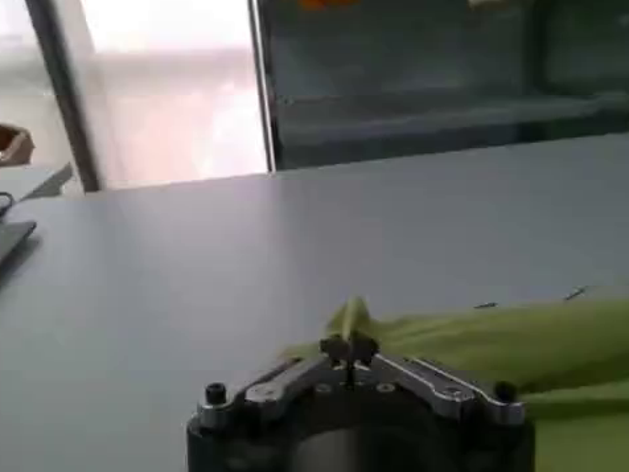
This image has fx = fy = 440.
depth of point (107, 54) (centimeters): 152.5
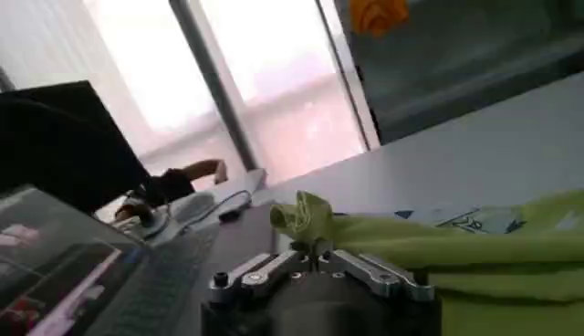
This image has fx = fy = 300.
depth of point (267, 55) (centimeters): 165.5
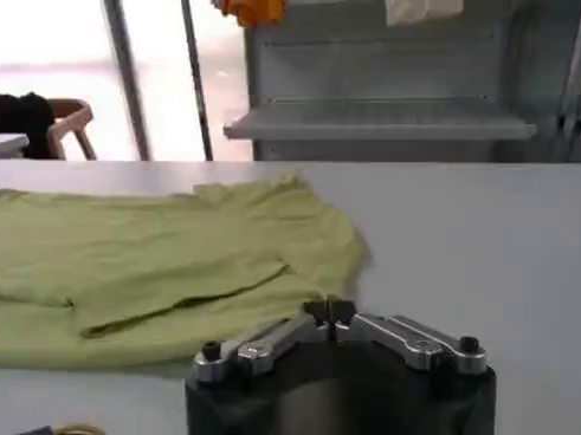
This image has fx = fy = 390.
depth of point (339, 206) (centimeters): 47.8
